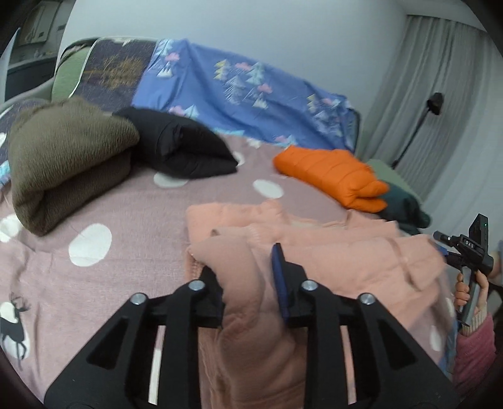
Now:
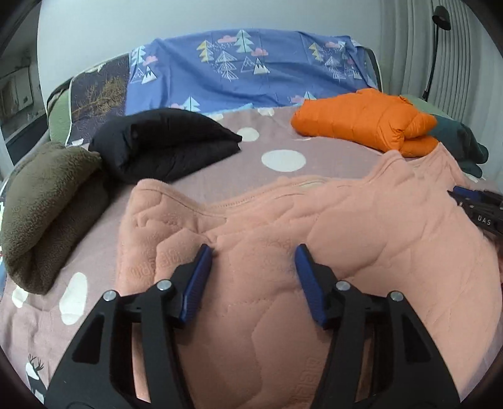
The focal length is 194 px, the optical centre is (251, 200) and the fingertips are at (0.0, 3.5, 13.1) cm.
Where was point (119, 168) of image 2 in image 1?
[162, 156]
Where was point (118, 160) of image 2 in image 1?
[164, 150]
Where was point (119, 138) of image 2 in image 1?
[169, 133]
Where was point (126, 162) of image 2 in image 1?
[169, 154]
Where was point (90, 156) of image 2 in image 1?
[135, 133]
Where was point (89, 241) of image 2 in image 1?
[108, 201]
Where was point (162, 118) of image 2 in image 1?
[198, 130]
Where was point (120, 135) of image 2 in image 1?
[171, 130]
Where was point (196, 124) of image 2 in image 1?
[216, 143]
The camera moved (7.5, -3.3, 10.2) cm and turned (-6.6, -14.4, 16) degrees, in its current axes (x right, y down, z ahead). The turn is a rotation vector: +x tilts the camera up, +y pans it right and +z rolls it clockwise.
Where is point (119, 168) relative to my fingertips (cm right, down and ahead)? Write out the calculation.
In image 1: (162, 156)
Lens distortion: too large to triangulate
Depth by eye ≈ 19.4 cm
Right of the camera ≈ -16.0 cm
Down from the camera ≈ -3.8 cm
Offset = (right, down, depth) − fingertips = (-16.0, -3.8, 19.4) − (0.0, 3.5, 13.1) = (-16.0, -7.3, 6.3) cm
Would the fingertips close on that exact spot? no
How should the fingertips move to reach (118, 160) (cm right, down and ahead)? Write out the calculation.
In image 1: (164, 150)
Lens distortion: too large to triangulate
Depth by eye ≈ 19.3 cm
Right of the camera ≈ -16.2 cm
Down from the camera ≈ -4.9 cm
Offset = (right, down, depth) − fingertips = (-16.2, -4.9, 19.3) − (0.0, 3.5, 13.1) = (-16.2, -8.4, 6.2) cm
Would the fingertips close on that exact spot? no
